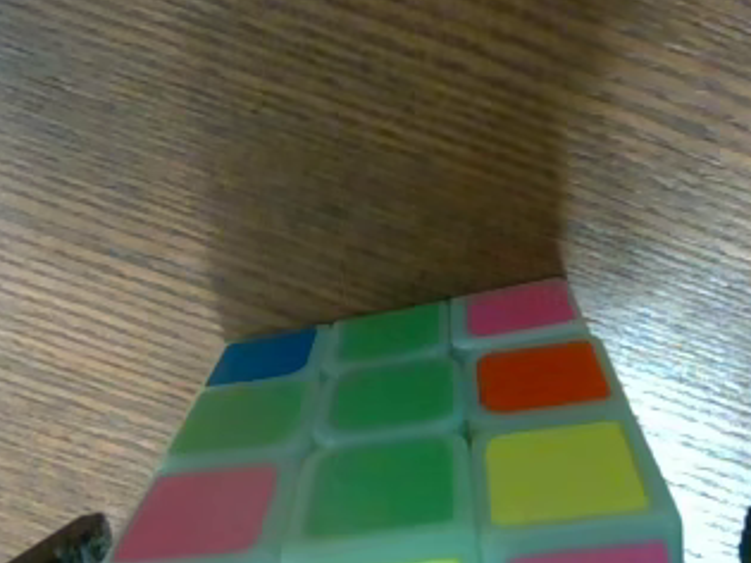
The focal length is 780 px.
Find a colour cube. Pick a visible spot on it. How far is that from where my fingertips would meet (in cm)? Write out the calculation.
Where the fingertips would meet: pixel (406, 558), depth ≈ 9.5 cm
Colour cube: pixel (401, 530), depth ≈ 7.2 cm
Forward = object depth − fingertip depth = 7.2 − 9.5 = -2.3 cm
Right of the fingertips ≈ 0.0 cm
Down from the fingertips ≈ -1.1 cm
Total distance = √(forward² + right² + down²) = √((-2.3)² + 0.0² + (-1.1)²) = 2.5 cm
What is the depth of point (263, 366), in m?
0.112
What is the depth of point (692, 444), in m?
0.131
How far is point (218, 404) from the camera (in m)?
0.103
